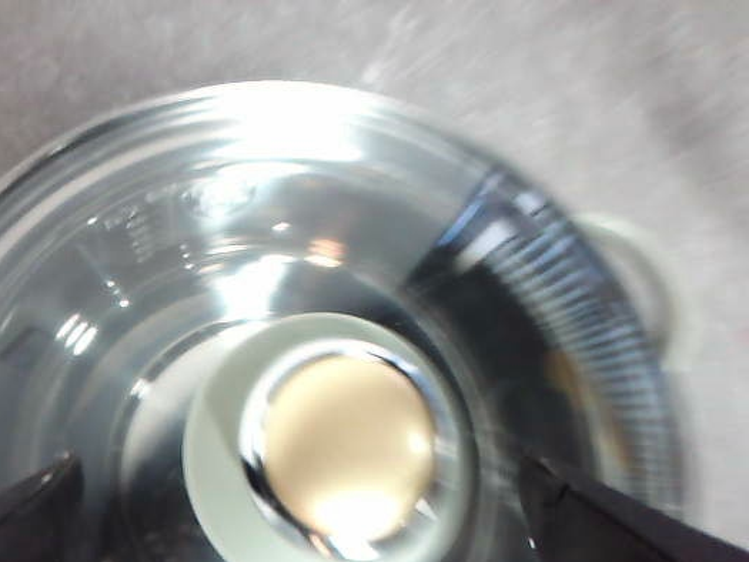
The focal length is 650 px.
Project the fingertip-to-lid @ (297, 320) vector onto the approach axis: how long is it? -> It's 4.4 centimetres.
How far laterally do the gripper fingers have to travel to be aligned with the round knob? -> Approximately 1.0 centimetres to the right.
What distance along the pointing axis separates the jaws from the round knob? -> 0.9 centimetres.
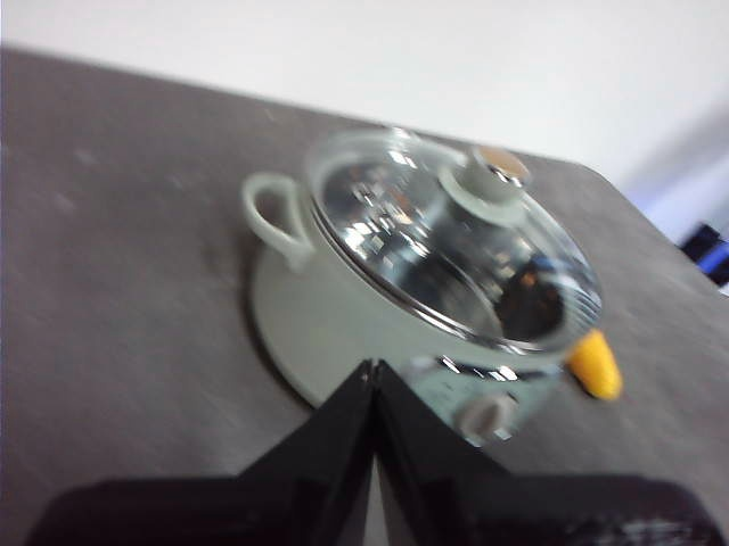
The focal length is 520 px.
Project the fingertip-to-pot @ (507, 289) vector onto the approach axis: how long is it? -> It's 31.5 centimetres.
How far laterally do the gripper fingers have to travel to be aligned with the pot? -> Approximately 12.1 centimetres to the right.
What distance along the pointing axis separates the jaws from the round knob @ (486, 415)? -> 15.6 centimetres.
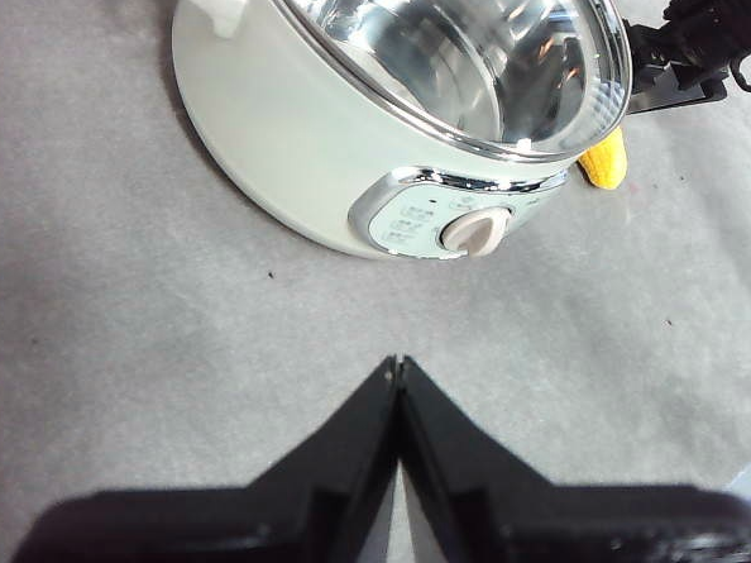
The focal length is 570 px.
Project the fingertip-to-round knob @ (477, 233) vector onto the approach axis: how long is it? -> It's 17.4 centimetres.
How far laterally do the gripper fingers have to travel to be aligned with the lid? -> Approximately 7.1 centimetres to the right.
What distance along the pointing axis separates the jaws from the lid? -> 31.7 centimetres.
